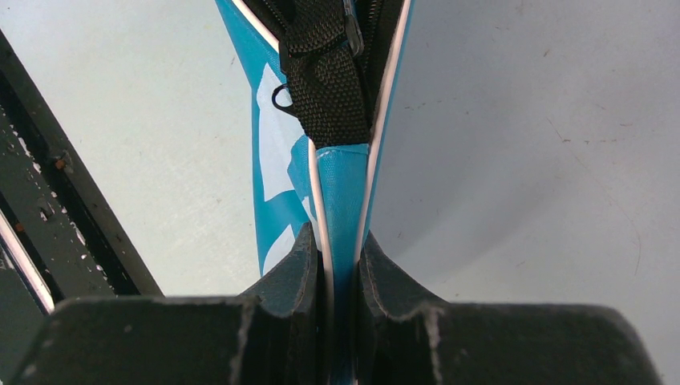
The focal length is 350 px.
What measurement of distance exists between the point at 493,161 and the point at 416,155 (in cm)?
7.4

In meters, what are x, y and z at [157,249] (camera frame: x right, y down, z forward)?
(-0.170, 0.052, 0.315)

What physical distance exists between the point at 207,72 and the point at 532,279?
1.192 ft

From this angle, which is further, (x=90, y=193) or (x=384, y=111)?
(x=90, y=193)

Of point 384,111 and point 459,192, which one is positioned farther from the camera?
point 459,192

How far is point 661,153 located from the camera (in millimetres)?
331

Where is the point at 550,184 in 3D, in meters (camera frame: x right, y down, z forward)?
(0.197, -0.007, 0.327)

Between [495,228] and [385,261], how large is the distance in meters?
0.256

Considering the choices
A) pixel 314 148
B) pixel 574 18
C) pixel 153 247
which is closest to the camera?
pixel 314 148

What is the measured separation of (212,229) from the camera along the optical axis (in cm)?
31.7

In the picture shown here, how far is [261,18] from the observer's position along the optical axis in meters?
0.111

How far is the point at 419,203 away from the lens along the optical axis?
32.2 centimetres

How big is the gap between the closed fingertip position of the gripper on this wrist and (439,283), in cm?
20.2

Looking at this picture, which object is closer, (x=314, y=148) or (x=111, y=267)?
(x=314, y=148)

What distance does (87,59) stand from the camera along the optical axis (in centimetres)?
32.7

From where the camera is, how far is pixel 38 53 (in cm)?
32.7

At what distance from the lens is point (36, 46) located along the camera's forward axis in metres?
0.328

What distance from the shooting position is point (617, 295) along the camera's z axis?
320 mm

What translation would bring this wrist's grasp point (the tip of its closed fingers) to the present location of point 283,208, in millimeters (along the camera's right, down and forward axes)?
(-28, -9, 24)

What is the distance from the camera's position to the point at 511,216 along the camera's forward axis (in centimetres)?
32.3

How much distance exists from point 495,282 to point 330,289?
26.9 cm

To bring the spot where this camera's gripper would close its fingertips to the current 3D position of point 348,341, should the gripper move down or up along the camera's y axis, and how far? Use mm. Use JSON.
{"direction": "down", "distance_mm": 27}

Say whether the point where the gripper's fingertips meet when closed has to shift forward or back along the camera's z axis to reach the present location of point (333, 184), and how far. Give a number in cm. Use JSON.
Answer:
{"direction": "back", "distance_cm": 5.1}

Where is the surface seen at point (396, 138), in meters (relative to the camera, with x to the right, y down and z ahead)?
(0.050, -0.051, 0.327)

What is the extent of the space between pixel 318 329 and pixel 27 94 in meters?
0.399

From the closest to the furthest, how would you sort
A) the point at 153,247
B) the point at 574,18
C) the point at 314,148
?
the point at 314,148 < the point at 153,247 < the point at 574,18

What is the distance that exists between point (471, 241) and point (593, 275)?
0.396 feet
